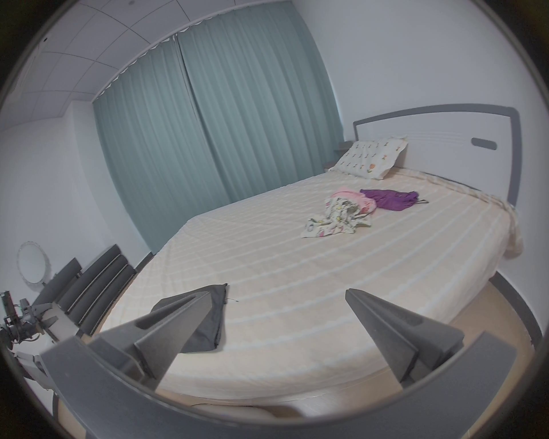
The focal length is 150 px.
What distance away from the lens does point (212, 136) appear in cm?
152.2

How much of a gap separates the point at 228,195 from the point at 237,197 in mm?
126

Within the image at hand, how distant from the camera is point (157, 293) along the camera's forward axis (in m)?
0.529

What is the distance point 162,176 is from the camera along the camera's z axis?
1.653 meters

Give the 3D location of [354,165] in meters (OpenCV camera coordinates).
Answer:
(0.680, -0.464, 1.123)

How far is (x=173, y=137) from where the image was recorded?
1.470 metres

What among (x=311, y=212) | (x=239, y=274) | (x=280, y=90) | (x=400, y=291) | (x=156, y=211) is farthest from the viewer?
(x=156, y=211)

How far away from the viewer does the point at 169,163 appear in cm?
159.9

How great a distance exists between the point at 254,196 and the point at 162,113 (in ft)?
5.333

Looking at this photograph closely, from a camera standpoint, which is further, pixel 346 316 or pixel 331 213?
pixel 331 213

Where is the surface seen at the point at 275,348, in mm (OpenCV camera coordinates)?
(3, 282, 263)

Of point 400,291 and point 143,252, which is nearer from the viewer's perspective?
point 400,291

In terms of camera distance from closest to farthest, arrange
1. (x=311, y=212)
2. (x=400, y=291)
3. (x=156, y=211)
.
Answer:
(x=400, y=291), (x=311, y=212), (x=156, y=211)

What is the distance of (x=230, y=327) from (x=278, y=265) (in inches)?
10.00

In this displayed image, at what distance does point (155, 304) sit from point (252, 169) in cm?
160.1

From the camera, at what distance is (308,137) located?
163.0 cm

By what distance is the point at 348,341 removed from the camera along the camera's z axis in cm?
23.2

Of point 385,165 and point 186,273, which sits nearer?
point 186,273

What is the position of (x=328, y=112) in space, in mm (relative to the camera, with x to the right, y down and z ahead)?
(660, -1306, 1504)

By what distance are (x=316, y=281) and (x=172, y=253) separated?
945 millimetres

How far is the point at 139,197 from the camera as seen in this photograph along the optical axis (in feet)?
5.578

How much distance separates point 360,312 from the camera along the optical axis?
2.88 inches

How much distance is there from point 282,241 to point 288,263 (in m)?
0.146
